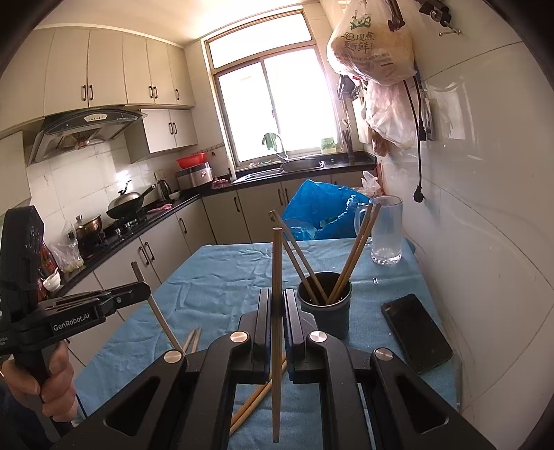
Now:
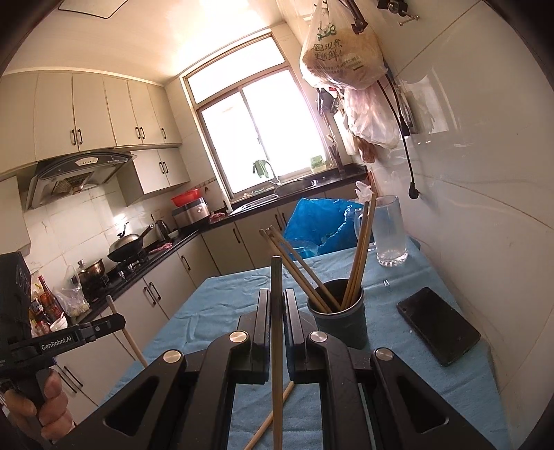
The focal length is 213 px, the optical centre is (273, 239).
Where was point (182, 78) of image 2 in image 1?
[204, 42]
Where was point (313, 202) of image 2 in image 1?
[318, 185]
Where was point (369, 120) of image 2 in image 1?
[388, 116]
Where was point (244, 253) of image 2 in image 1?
[242, 223]
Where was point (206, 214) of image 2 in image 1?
[209, 179]
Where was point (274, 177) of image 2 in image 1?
[282, 151]
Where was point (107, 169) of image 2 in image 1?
[116, 125]
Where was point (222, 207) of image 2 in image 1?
[226, 174]
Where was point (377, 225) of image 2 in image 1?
[378, 223]
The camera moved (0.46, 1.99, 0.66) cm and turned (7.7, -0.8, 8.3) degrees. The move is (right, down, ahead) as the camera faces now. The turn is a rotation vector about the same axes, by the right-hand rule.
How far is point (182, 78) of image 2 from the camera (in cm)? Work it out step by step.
Match in image 1: (204, 42)
Lens distortion: too large to triangulate
Depth ≈ 182.9 cm
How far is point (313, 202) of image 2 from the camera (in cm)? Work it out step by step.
Match in image 1: (318, 185)
Lens distortion: small
Corrected for the turn = (318, 185) rotated by (-7.7, 0.8, -8.3) degrees = (314, 208)
Parallax in y = 208 − 202 = 6 px, too small to triangulate
Depth ≈ 85.9 cm
